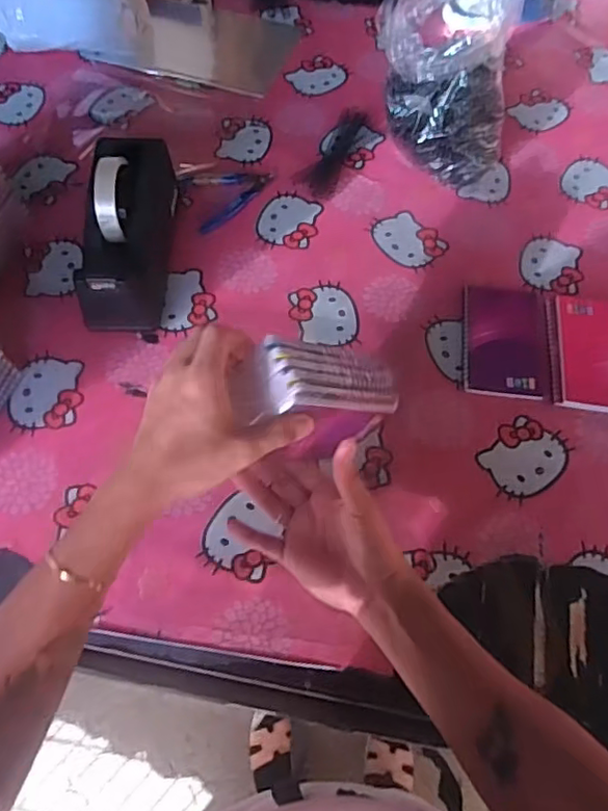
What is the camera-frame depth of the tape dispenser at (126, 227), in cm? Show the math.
Edges: (139, 137), (115, 331)
Physical size across the view ≈ 21.1 cm
Size in pixels = √((139 − 115)² + (331 − 137)²) = 195 px
Focal length ≈ 610 px
Depth = focal length × physical size / size in pixels = 610 × 21.1 / 195 = 66.0 cm
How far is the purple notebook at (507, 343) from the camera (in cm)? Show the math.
Edges: (508, 288), (508, 398)
Physical size across the view ≈ 11.9 cm
Size in pixels = 398 − 288 = 110 px
Depth = focal length × physical size / size in pixels = 610 × 11.9 / 110 = 66.0 cm
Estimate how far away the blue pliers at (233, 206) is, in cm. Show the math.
Edges: (182, 183), (269, 175)
Physical size across the view ≈ 10.9 cm
Size in pixels = √((269 − 182)² + (183 − 175)²) = 87 px
Depth = focal length × physical size / size in pixels = 610 × 10.9 / 87 = 76.4 cm
